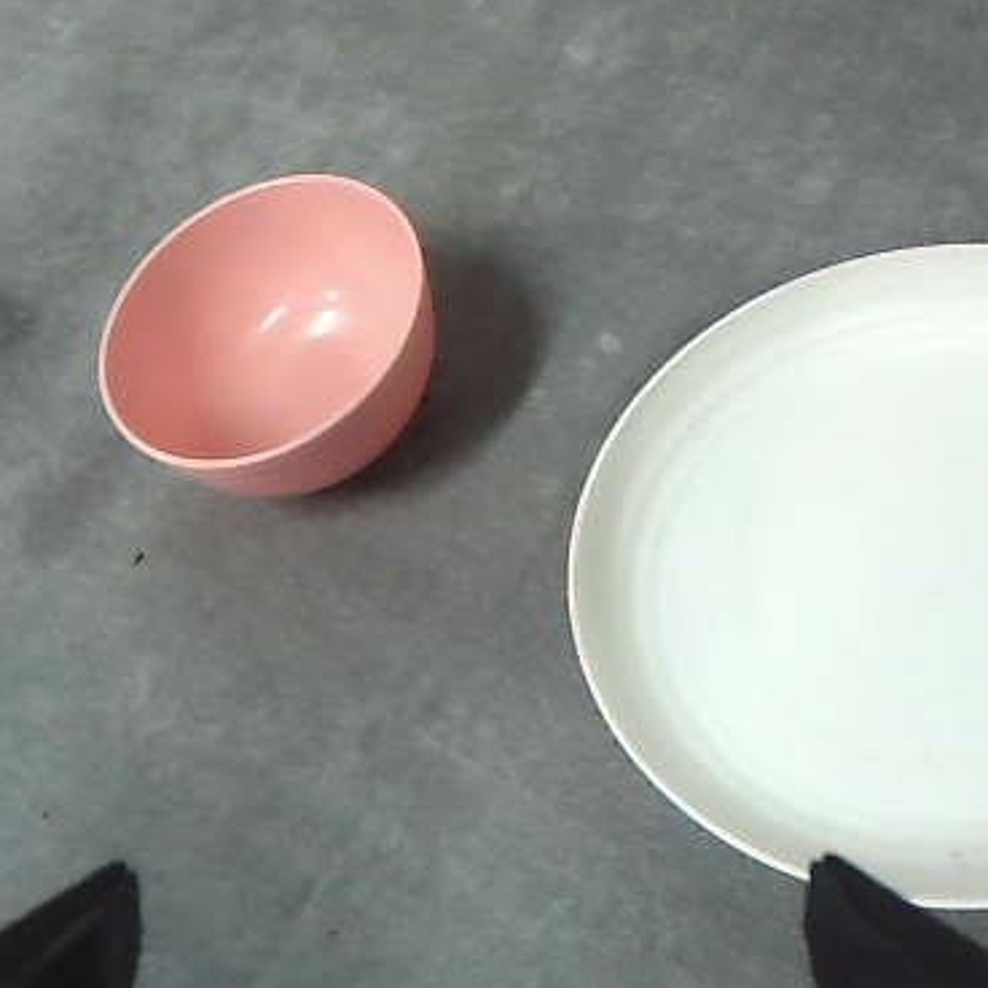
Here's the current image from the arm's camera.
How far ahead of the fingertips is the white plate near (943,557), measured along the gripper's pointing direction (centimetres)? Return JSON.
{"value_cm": 22.6}
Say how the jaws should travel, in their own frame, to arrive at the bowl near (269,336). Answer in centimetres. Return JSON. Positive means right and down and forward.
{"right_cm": -7.7, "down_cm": -0.2, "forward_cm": 36.2}
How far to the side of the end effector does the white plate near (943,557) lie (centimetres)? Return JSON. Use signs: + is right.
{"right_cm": 13.5}
